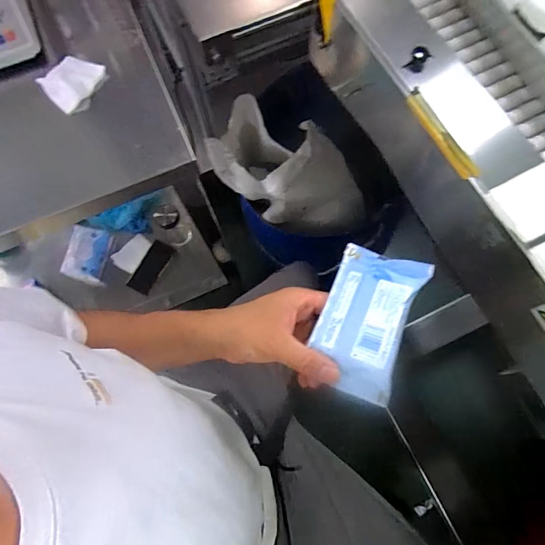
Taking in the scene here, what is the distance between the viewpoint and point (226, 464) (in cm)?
39.2

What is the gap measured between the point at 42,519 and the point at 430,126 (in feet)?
1.759

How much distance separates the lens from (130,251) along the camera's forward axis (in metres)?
1.066

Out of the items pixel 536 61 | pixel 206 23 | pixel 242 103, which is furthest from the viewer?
pixel 242 103

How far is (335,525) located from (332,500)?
3.4cm

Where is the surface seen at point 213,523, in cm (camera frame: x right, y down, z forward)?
(-4.8, 20.2, 29.6)

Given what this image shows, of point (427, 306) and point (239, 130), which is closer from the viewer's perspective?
point (239, 130)

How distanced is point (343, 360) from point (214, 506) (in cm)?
16.7

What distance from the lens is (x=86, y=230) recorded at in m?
1.020

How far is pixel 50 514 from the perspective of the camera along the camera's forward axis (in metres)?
0.189

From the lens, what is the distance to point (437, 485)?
1.168m

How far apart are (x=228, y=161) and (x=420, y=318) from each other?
752mm

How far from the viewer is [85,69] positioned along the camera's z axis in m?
0.537

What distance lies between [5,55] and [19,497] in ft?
1.934

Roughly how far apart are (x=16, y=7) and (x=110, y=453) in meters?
0.610

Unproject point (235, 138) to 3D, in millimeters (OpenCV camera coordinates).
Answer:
(-102, -375, 1044)

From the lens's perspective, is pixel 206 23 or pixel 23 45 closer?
pixel 23 45

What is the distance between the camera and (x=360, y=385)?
333 millimetres

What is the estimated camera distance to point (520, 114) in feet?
1.861

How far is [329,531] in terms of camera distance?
0.559m

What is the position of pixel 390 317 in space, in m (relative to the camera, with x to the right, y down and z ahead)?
(0.107, 0.041, 0.336)

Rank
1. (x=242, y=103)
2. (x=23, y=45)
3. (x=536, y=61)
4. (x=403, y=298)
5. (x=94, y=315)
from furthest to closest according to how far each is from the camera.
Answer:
(x=242, y=103)
(x=536, y=61)
(x=23, y=45)
(x=94, y=315)
(x=403, y=298)

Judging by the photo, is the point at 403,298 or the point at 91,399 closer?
the point at 91,399
